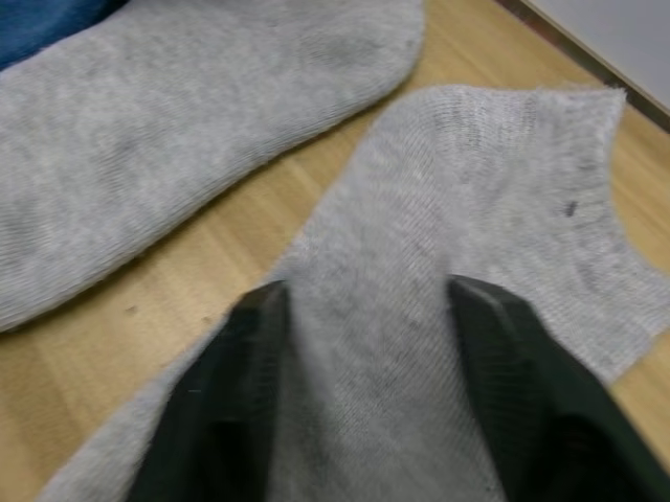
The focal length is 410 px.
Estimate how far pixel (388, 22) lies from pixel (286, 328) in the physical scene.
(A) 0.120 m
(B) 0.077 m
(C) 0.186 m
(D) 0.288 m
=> A
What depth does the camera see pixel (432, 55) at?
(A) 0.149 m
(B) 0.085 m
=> A
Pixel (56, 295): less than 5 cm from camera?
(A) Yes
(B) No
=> B
